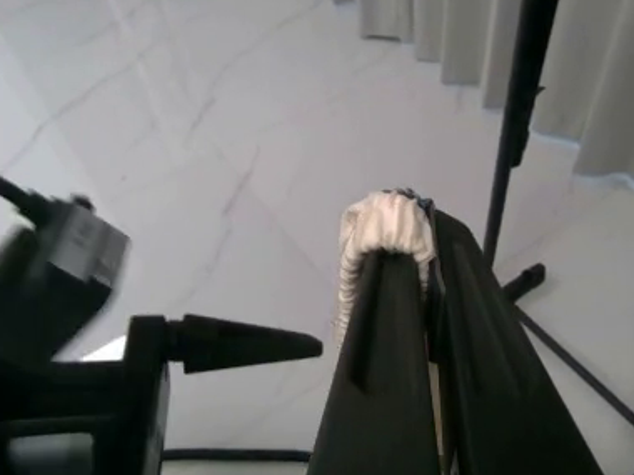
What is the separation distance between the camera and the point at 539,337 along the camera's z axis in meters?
1.084

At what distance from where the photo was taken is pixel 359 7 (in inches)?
72.46

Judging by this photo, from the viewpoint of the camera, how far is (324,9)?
2033 millimetres

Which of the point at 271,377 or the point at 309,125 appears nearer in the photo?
the point at 271,377

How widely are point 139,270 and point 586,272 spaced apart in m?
1.051

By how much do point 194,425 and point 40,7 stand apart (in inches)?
75.97

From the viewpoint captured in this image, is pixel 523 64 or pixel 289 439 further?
pixel 289 439

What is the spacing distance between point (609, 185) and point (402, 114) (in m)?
0.617

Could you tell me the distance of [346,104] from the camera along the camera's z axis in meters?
1.664

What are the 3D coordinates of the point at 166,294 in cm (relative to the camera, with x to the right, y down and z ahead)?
(-34.6, 13.1, 129.4)

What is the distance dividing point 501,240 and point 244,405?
2.277 ft

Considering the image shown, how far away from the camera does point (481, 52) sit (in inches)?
60.45

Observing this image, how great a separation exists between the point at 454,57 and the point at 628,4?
0.594 meters

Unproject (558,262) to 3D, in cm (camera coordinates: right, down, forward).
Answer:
(56.0, 5.8, 120.6)

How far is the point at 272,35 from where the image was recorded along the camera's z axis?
6.430 feet

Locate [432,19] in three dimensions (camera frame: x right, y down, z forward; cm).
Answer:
(35.5, -66.7, 162.3)

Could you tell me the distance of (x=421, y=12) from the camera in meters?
1.636

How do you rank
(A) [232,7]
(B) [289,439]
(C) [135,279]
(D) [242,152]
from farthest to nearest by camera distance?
(A) [232,7]
(D) [242,152]
(C) [135,279]
(B) [289,439]

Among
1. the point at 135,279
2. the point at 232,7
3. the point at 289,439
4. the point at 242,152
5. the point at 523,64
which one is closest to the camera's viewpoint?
the point at 523,64

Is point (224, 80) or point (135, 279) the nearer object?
point (135, 279)

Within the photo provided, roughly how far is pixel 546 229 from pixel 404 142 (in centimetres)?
47.1

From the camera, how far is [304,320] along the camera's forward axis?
1.196 metres

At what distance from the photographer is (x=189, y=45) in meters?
1.971
